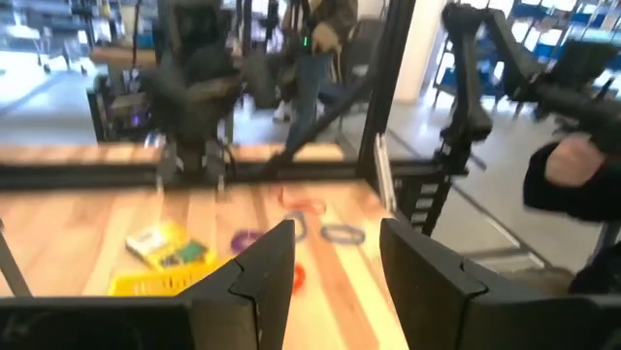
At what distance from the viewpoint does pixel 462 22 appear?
2.232 feet

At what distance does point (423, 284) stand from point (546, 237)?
2.599 m

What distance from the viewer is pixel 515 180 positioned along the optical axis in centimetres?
284.0

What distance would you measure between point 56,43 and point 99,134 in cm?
206.1

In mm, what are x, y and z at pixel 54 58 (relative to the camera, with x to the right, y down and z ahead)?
(-2925, -1349, 3525)

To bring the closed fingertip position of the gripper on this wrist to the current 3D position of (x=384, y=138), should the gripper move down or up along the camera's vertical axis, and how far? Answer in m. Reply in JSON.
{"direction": "up", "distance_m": 0.100}

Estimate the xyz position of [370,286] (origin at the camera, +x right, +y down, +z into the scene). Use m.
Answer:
(0.080, 0.150, 0.435)

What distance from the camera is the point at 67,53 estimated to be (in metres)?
3.509

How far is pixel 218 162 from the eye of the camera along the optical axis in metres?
0.616

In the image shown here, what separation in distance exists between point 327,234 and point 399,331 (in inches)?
7.37

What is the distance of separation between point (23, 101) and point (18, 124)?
0.630 metres

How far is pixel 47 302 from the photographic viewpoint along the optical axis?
0.035 m

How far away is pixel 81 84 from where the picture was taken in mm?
3589

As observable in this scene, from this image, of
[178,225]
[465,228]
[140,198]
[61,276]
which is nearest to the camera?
[61,276]

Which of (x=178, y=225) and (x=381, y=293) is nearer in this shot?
(x=381, y=293)

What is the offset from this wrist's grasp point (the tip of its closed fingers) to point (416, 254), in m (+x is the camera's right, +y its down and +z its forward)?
(0.016, 0.000, -0.031)

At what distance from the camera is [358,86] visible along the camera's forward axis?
0.590 m

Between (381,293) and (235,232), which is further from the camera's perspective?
(235,232)

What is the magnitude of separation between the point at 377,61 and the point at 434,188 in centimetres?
34.5

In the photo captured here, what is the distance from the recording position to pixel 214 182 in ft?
1.976

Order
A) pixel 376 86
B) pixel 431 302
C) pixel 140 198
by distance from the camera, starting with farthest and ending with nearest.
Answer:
pixel 376 86 → pixel 140 198 → pixel 431 302

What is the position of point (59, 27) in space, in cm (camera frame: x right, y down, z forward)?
(-273.2, -162.0, 335.7)

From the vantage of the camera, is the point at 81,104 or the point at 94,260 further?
the point at 81,104

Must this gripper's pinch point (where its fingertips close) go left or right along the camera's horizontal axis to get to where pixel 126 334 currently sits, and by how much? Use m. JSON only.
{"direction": "left", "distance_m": 0.031}

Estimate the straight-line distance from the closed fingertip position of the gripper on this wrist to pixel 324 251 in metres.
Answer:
0.390

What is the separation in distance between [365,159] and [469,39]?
1.148 ft

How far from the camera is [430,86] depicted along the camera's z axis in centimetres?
438.8
